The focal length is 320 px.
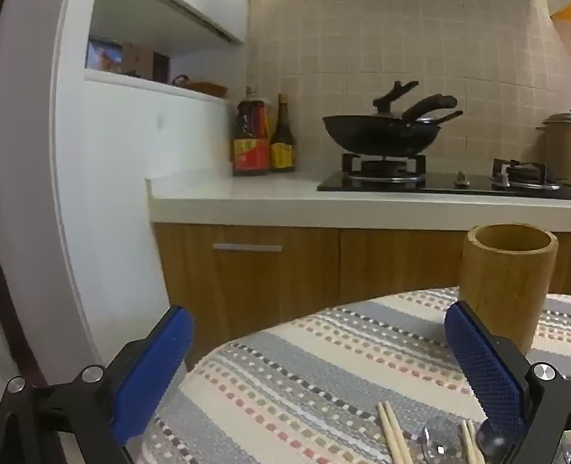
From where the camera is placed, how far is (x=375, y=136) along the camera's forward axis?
0.689 m

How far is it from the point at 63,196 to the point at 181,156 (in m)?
0.384

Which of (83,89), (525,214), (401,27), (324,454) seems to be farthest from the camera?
(401,27)

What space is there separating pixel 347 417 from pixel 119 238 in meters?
0.513

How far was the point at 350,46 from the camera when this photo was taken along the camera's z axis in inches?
38.37

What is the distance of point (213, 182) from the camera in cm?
83.6

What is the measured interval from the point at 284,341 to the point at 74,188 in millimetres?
399

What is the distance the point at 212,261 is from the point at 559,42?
58.03 inches

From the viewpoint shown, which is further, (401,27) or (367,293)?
(401,27)

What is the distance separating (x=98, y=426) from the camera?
1.95 inches

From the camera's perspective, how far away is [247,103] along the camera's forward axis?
94.6cm

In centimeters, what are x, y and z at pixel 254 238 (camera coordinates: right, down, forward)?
(-6.0, 1.3, 60.4)

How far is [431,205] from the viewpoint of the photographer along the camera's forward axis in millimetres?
495

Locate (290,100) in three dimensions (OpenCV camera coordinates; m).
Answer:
(0.012, -0.476, 1.080)

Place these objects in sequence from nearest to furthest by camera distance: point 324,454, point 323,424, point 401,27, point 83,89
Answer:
point 324,454 → point 323,424 → point 83,89 → point 401,27

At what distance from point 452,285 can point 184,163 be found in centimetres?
68.1

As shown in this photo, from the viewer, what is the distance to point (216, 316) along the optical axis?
2.256 ft

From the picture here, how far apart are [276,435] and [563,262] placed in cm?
63.2

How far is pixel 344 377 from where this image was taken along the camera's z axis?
27.1cm

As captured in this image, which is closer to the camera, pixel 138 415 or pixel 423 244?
pixel 138 415

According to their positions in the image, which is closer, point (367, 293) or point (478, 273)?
point (478, 273)

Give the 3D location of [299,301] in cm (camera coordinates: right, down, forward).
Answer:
(2.7, 13.8, 62.1)

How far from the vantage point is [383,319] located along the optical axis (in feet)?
1.163
